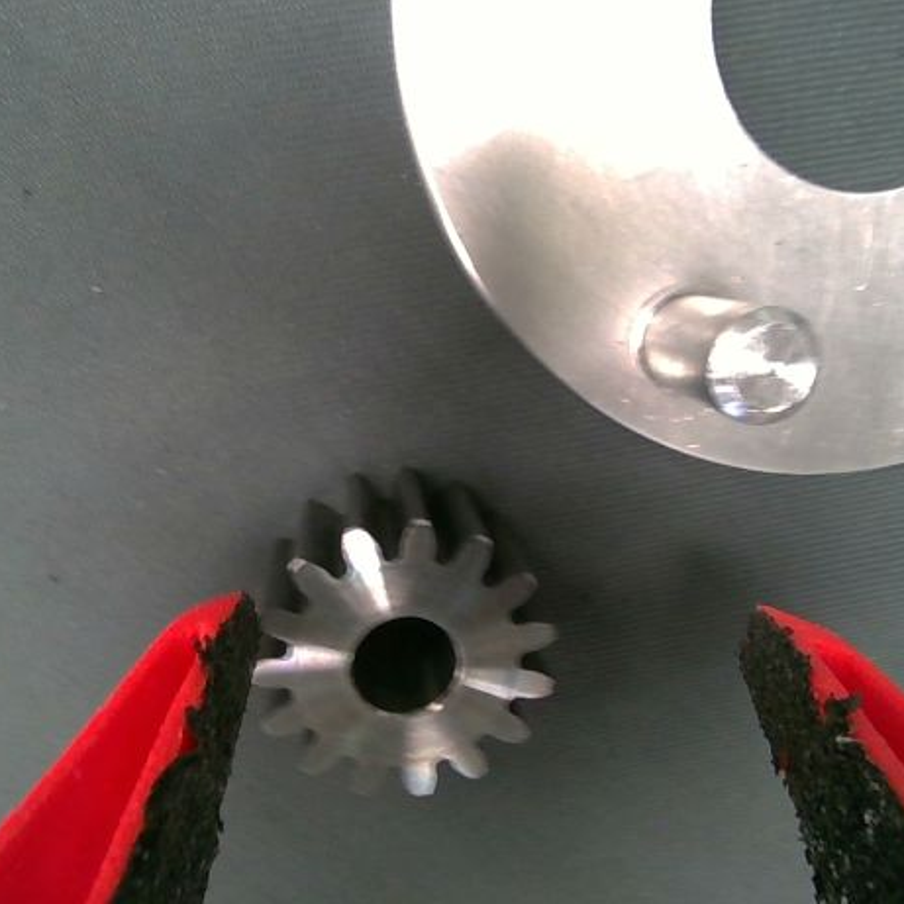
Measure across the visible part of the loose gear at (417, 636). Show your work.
True size: about 4.1 cm
Opposite edges: (313, 771), (493, 541)
Size in pixels = sqrt((493 - 313)^2 + (771 - 541)^2) = 292 px
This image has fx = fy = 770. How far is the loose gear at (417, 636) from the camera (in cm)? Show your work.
Distance from the camera = focal length * true size / size in pixels = 770 * 4.1 / 292 = 10.8 cm
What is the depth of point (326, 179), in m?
0.103
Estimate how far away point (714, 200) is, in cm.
10.4
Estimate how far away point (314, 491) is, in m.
0.114
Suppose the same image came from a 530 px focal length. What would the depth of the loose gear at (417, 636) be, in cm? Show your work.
Distance from the camera = focal length * true size / size in pixels = 530 * 4.1 / 292 = 7.4 cm
